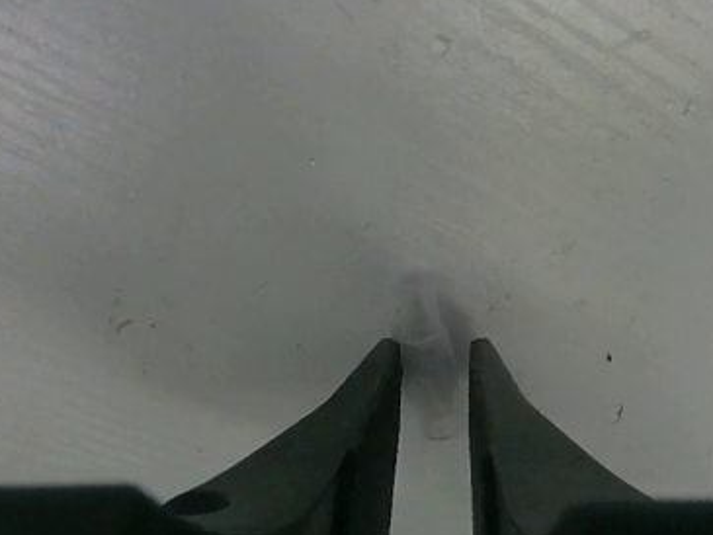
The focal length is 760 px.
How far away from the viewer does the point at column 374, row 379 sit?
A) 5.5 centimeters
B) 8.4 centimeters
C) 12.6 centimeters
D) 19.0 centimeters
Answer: C)
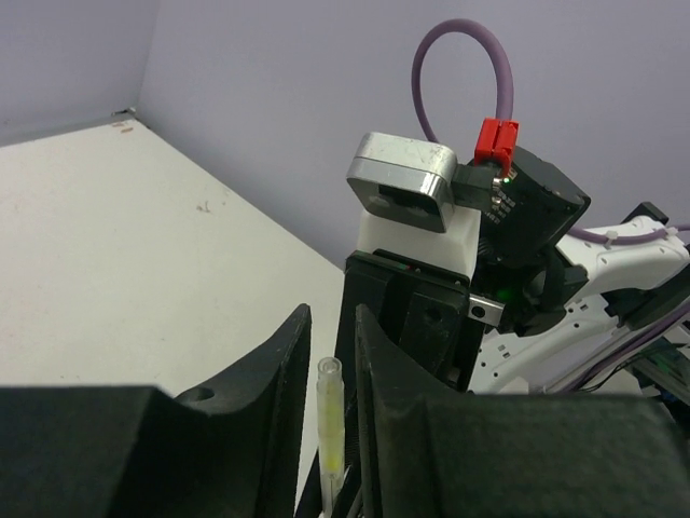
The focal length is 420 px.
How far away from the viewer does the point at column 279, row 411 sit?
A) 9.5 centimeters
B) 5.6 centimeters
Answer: A)
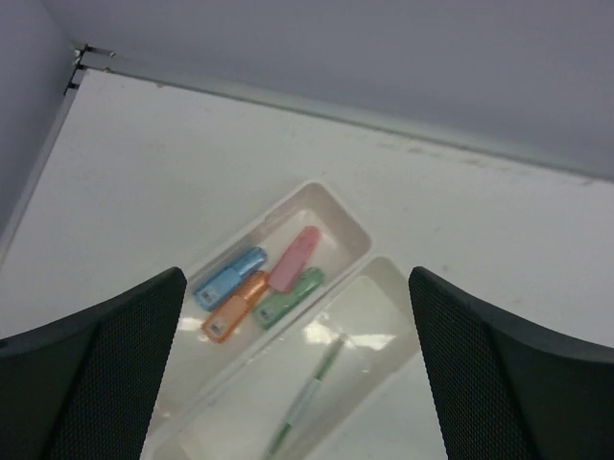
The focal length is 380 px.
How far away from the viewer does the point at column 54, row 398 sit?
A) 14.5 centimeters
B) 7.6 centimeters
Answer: B)
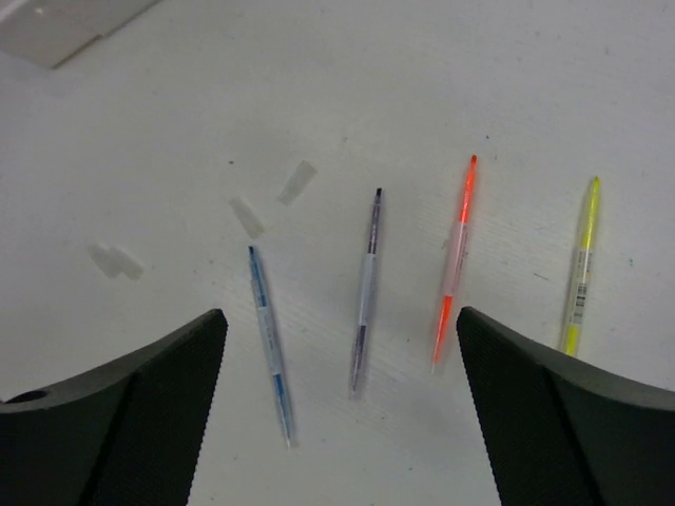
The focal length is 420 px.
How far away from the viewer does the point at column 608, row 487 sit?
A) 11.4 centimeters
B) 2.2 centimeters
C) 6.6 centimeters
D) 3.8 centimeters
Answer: C)
